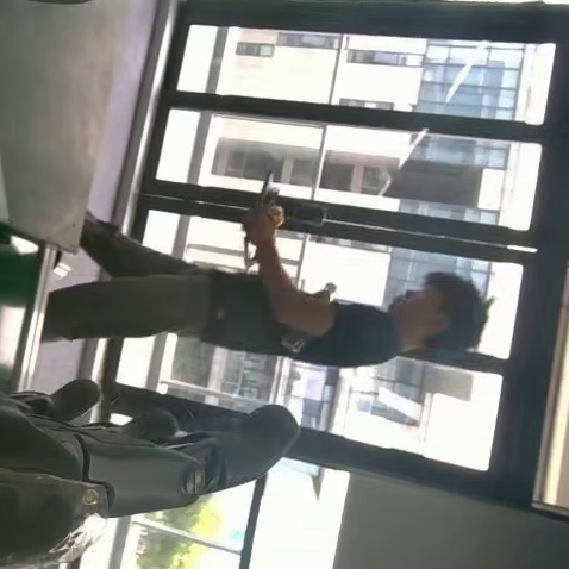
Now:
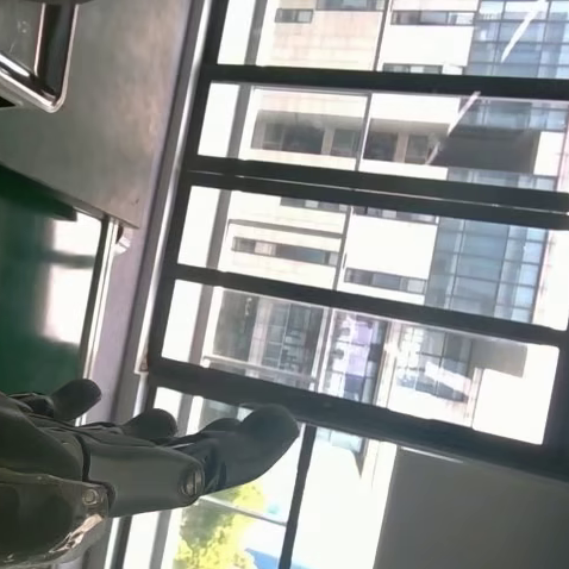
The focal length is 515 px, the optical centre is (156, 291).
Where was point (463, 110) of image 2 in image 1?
[413, 145]
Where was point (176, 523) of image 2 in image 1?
[132, 552]
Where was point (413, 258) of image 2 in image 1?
[367, 286]
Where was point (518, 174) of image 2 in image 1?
[464, 207]
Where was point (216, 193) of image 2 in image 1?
[175, 218]
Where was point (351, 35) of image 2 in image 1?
[308, 70]
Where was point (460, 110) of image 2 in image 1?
[410, 145]
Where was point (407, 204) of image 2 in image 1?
[361, 233]
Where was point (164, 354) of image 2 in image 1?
[119, 379]
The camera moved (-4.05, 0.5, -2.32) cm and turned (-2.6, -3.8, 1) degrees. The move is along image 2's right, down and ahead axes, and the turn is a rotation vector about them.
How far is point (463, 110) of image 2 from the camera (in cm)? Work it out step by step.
Match in image 1: (413, 145)
Lens distortion: small
Corrected for the turn = (413, 145) rotated by (2.6, 3.8, -1) degrees = (458, 108)
Parallax in x = 458 - 463 = -5 px, too small to triangulate
Depth by eye ≈ 230.1 cm
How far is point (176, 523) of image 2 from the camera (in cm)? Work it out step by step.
Match in image 1: (132, 552)
Lens distortion: small
Corrected for the turn = (132, 552) rotated by (2.6, 3.8, -1) degrees = (171, 523)
Parallax in x = 171 - 176 = -5 px, too small to triangulate
Depth by eye ≈ 254.5 cm
